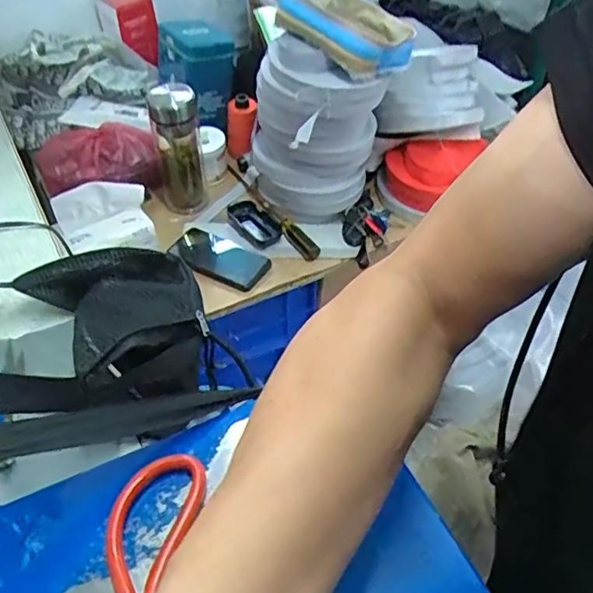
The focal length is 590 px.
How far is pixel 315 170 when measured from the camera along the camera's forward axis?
993 mm

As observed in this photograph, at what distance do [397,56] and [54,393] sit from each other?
708 mm

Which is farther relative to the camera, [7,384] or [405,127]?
[405,127]

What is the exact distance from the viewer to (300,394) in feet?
0.94

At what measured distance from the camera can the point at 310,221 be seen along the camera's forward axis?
1034mm

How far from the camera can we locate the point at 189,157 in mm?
1010

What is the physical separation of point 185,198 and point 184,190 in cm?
1.6

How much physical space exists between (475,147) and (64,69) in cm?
90.8

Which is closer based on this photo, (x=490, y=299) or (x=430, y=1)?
(x=490, y=299)

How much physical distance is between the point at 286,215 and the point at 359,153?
0.16 m

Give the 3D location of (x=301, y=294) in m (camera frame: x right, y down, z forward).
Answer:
(0.009, -0.003, 1.044)

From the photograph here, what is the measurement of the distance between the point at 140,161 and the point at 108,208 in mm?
179

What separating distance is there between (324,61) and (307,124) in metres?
0.12

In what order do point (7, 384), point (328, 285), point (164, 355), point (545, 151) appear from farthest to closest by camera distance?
point (328, 285) → point (164, 355) → point (7, 384) → point (545, 151)

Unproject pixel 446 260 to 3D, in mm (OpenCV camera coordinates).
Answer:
(79, -19, 310)

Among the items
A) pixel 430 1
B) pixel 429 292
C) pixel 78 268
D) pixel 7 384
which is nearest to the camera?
pixel 429 292

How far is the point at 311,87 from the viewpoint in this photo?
0.84m

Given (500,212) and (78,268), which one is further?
(78,268)

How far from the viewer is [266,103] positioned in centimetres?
92.6

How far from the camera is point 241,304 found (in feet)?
2.97

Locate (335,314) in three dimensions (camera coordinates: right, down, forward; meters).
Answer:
(0.021, 0.009, 0.320)

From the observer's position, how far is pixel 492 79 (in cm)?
113.5

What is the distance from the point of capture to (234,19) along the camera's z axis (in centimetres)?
137.5
